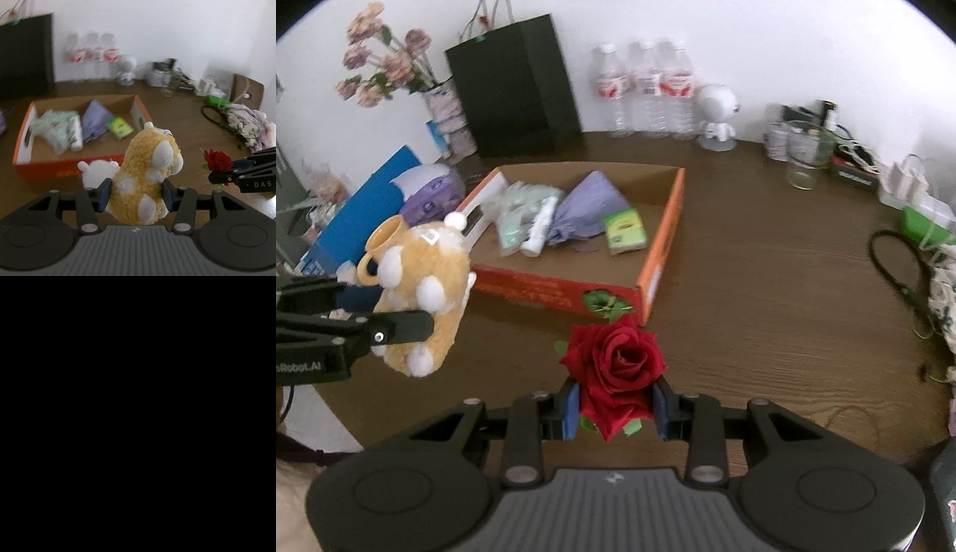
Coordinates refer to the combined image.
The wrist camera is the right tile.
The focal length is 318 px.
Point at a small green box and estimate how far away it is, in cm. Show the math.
Pixel: (624, 232)
Edges: (606, 237), (643, 226)
Span in the image = √((643 − 606)² + (237 − 226)²) = 39 px
Physical span ≈ 5.3 cm
Depth = focal length × physical span / span in the image = 318 × 5.3 / 39 = 43.2 cm
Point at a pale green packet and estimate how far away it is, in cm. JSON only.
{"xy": [519, 212], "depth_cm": 45.4}
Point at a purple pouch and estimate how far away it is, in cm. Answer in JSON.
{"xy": [586, 208], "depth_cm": 44.2}
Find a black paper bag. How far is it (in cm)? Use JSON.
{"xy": [519, 85], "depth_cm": 51.7}
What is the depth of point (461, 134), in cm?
71.2
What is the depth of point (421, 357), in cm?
17.3
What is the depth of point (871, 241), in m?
0.381
